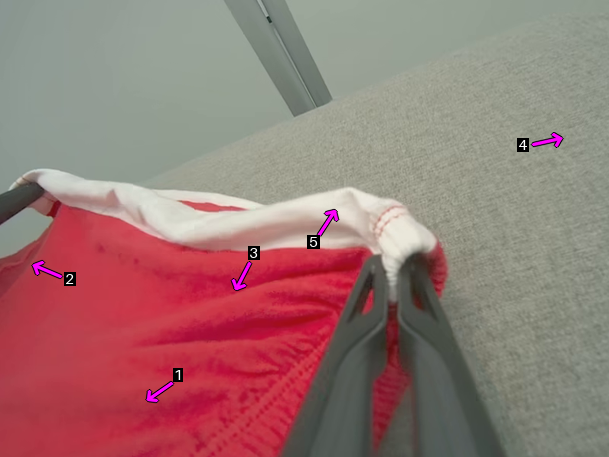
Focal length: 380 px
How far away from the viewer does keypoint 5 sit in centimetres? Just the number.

13.0

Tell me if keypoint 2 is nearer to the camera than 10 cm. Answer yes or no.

No.

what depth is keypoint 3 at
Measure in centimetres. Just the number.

15.3

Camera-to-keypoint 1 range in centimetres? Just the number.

12.6

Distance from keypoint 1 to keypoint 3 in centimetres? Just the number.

4.6

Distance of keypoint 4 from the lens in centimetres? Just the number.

14.5

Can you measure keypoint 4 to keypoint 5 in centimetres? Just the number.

10.4

